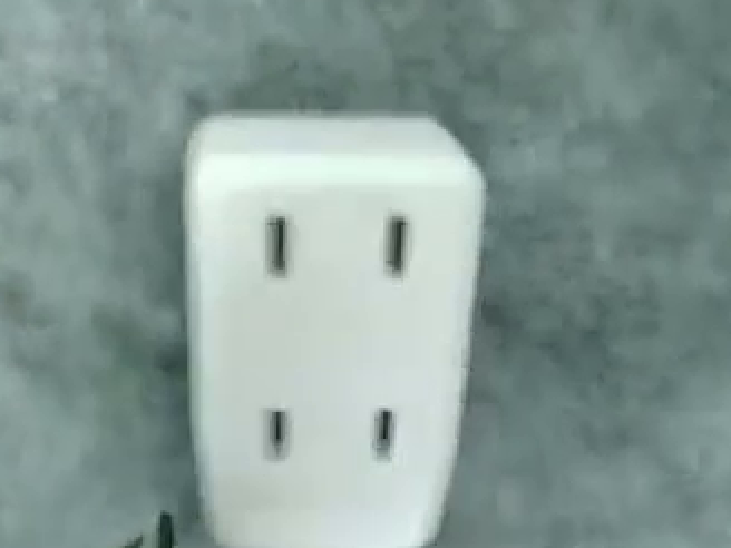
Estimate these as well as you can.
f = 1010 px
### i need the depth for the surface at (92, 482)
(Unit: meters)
0.126 m.

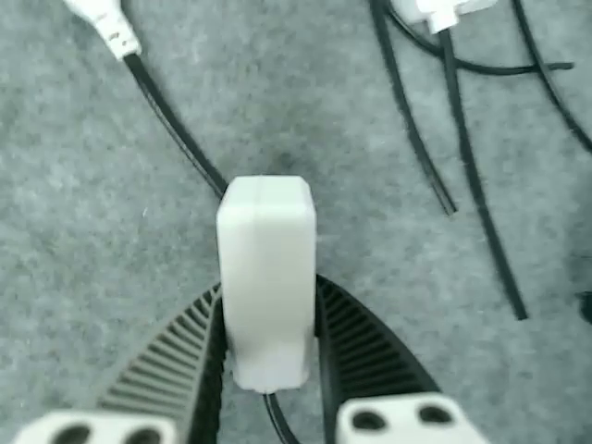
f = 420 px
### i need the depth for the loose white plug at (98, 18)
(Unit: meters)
0.125 m.

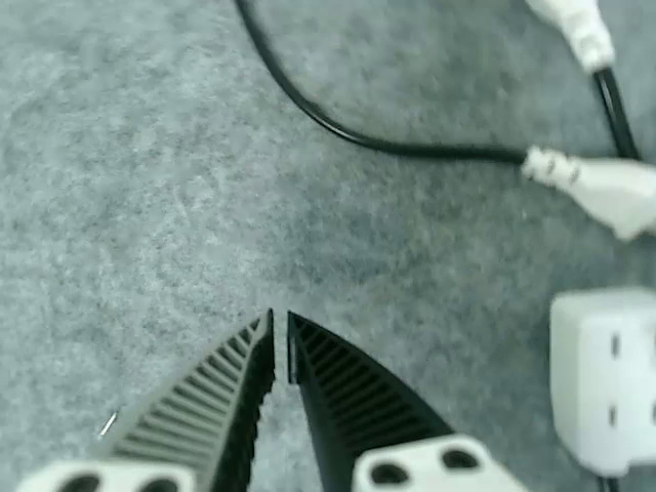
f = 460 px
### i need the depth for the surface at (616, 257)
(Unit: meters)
0.124 m.

